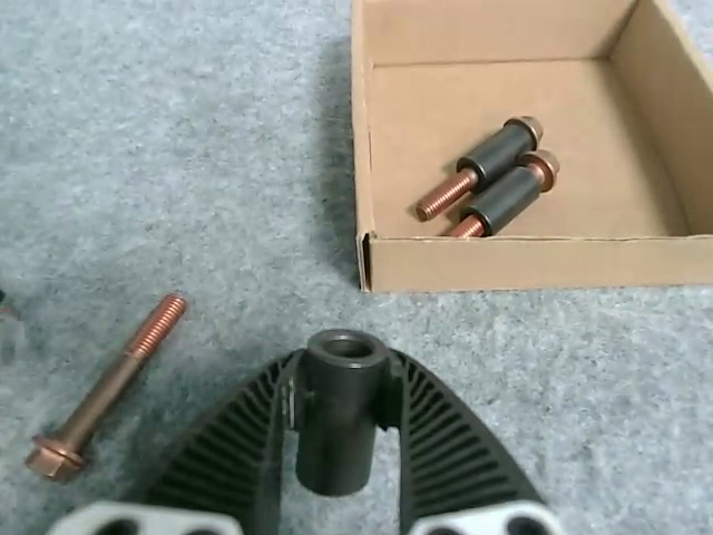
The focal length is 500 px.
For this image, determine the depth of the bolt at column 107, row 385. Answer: 0.175 m
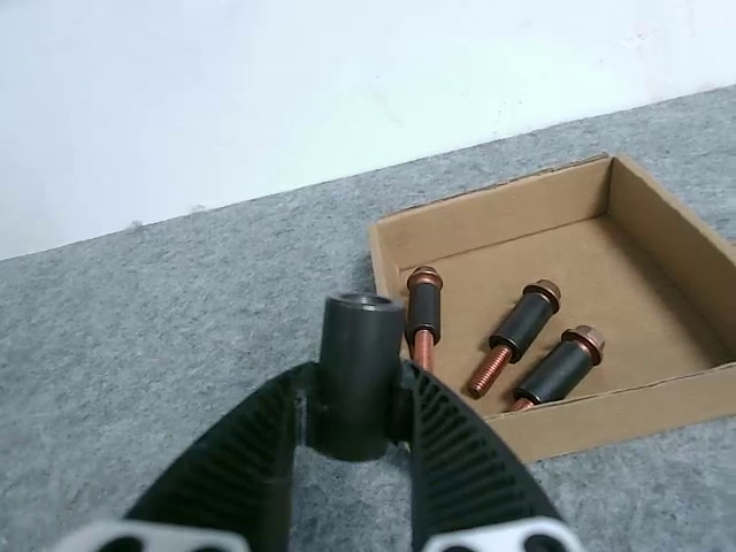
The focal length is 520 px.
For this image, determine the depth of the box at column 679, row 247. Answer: 0.254 m
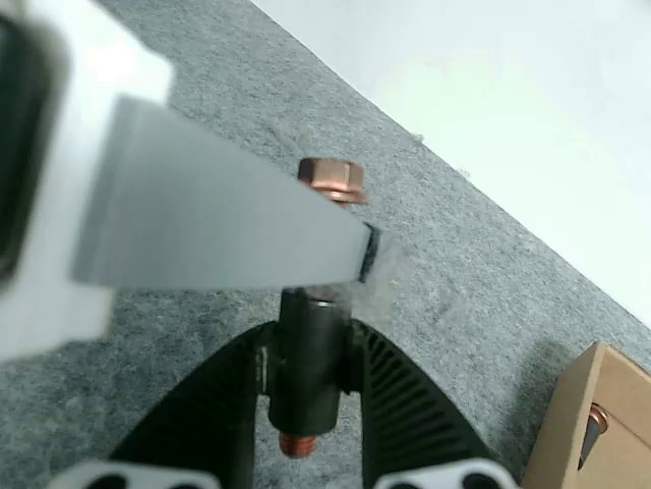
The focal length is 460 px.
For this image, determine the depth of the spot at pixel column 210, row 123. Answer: 0.352 m
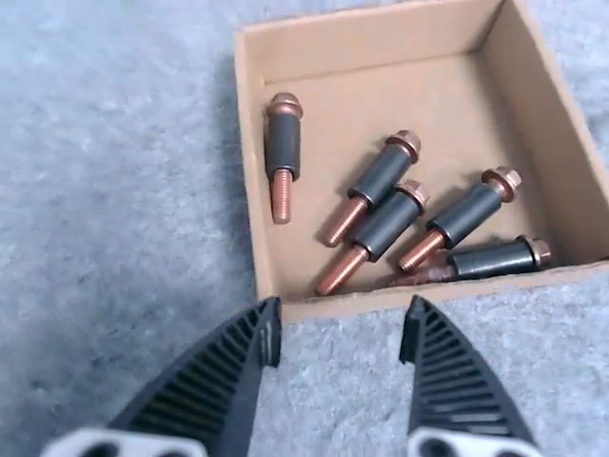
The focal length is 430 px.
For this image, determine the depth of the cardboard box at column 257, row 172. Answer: 0.192 m
